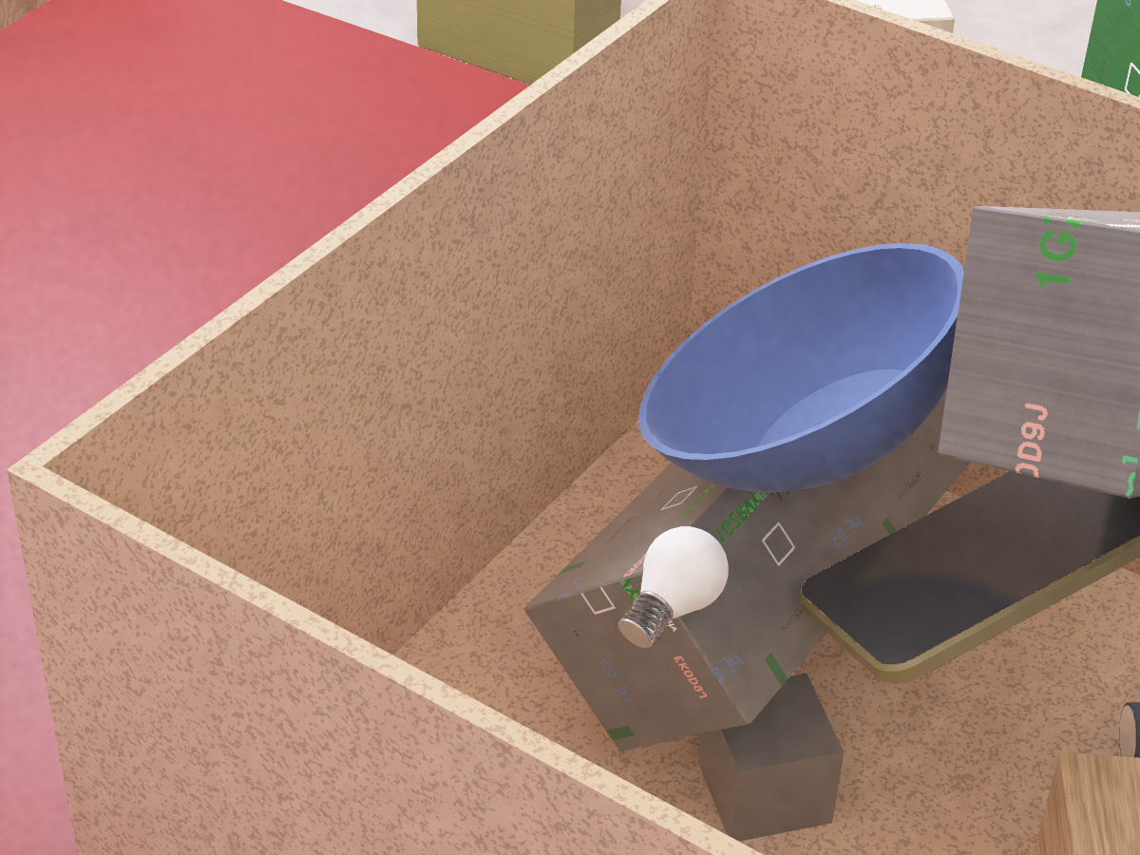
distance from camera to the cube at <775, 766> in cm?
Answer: 79.6 centimetres.
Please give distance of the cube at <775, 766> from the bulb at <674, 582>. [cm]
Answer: 10.5 centimetres.
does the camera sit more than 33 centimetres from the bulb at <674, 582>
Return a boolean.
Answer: True
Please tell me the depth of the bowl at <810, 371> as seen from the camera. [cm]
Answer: 82.5 centimetres.
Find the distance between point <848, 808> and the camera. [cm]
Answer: 83.4 centimetres.
